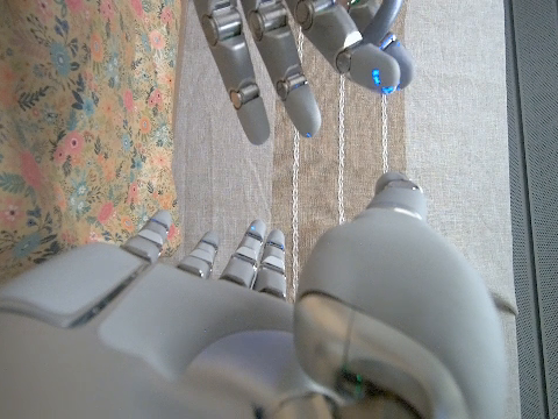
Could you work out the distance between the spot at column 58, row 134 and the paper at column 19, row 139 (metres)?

0.042

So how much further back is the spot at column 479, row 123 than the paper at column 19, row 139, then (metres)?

0.538

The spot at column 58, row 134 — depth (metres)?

0.186

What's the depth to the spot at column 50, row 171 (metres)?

0.182

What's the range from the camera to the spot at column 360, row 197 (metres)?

0.616

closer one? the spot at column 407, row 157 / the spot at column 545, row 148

spot at column 407, row 157

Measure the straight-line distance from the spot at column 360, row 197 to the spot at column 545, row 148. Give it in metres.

1.173

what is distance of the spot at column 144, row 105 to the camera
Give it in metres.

0.325

